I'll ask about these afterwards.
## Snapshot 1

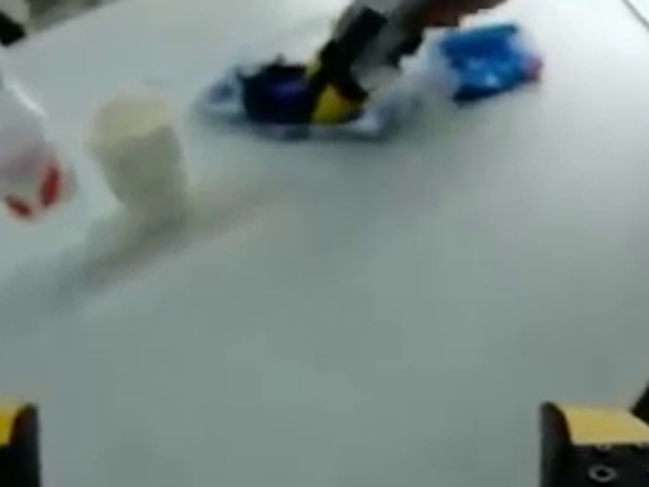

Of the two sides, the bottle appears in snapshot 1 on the left.
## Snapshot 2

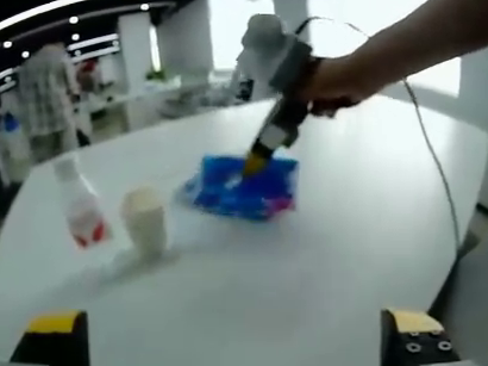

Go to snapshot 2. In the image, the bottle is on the left.
